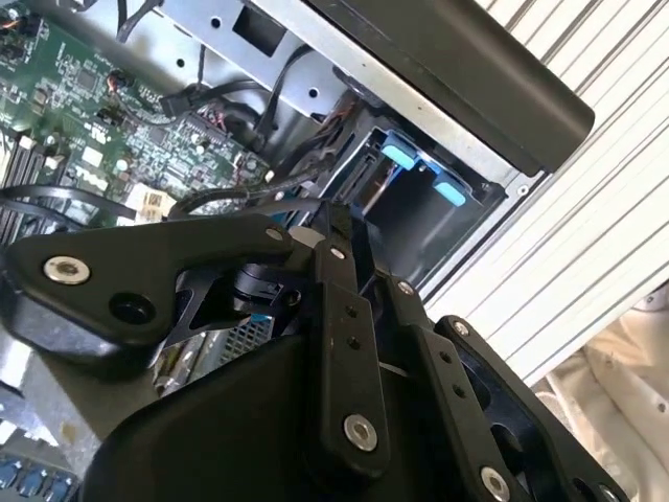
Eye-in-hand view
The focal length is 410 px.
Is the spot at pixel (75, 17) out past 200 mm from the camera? Yes
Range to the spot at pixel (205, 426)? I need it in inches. Approximately 2.4 in
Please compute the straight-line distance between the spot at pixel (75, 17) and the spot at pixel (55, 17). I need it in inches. Approximately 0.5 in
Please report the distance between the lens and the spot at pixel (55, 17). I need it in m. Approximately 0.286 m
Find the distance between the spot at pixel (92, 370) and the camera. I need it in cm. Approximately 6.4 cm
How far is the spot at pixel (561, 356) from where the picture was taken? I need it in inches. Approximately 18.0 in
